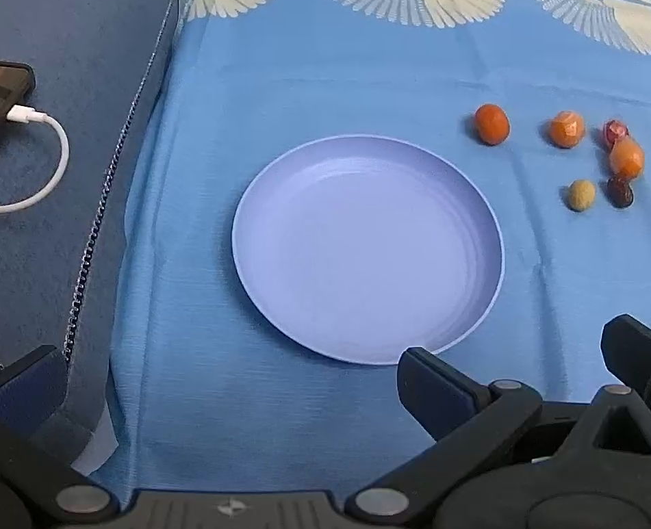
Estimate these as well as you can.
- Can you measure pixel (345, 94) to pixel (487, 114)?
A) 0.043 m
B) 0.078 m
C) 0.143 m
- C) 0.143 m
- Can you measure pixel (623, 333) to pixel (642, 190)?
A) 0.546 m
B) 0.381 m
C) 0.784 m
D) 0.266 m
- B) 0.381 m
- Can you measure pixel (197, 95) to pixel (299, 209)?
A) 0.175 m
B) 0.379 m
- A) 0.175 m
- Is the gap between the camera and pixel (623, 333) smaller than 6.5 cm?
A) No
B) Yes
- A) No
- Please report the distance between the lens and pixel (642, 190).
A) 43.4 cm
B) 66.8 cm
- A) 43.4 cm
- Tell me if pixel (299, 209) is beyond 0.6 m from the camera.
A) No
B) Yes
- A) No
